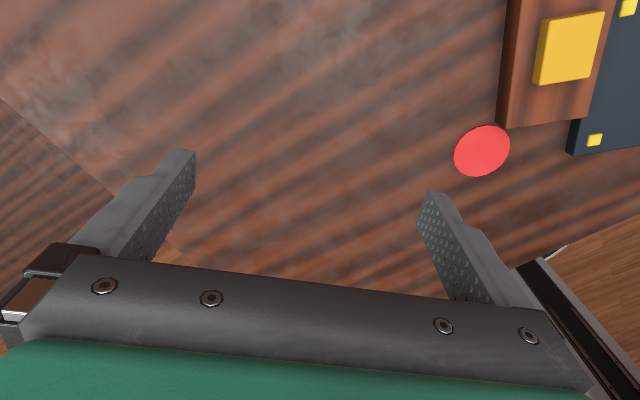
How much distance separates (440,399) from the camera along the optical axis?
59 mm

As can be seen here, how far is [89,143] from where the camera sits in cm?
41.8

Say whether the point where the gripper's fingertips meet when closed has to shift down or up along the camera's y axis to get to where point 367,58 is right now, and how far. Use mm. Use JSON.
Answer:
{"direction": "up", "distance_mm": 150}

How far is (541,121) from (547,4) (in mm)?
119

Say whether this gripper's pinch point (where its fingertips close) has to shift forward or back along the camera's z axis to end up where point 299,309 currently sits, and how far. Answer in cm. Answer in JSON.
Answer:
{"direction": "back", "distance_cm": 9.3}

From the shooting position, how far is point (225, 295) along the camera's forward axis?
2.78 inches

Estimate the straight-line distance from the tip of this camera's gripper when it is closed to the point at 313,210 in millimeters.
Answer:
310

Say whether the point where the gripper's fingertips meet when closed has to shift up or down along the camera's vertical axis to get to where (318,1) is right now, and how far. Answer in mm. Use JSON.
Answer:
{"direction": "up", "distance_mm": 195}

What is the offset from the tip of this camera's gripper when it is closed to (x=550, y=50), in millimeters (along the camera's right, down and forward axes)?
(226, -139, 163)

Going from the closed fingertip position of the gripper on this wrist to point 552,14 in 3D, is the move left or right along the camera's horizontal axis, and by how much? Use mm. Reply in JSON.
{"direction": "right", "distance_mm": 227}

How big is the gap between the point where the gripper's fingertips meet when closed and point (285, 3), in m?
0.265

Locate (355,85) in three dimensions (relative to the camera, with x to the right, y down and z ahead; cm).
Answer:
(4.1, -13.1, 38.7)

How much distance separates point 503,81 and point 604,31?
0.310 ft

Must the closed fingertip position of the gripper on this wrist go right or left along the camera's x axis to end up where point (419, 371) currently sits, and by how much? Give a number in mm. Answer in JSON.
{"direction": "right", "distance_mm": 23}

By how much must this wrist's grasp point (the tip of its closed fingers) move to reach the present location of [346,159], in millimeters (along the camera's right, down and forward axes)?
(38, -46, 270)

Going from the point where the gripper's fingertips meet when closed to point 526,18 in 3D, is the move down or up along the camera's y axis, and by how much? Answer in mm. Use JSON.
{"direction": "up", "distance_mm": 170}

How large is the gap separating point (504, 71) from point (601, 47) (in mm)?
88

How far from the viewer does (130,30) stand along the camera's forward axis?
1.161 feet

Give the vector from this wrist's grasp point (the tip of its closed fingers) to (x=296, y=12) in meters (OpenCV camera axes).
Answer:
(-0.021, -0.187, 0.183)

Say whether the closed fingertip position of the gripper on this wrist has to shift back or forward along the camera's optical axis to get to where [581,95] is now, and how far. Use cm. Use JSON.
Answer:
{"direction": "forward", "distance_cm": 20.2}
